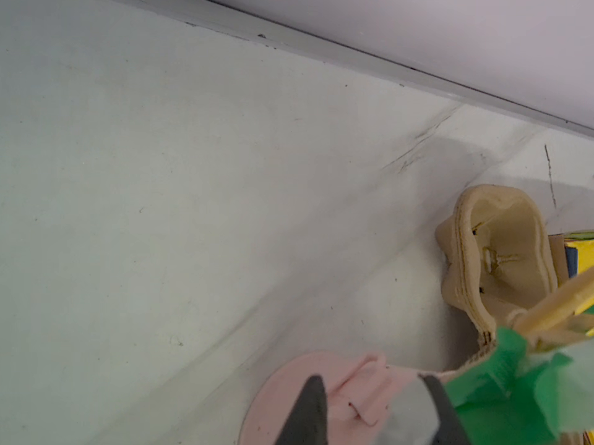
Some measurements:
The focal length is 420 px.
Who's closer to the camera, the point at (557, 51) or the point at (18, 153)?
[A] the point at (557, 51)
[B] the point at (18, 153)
[B] the point at (18, 153)
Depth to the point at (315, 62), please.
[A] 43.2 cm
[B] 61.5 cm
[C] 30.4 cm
[C] 30.4 cm
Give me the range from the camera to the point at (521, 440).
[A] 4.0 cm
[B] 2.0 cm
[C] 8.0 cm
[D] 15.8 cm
[C] 8.0 cm
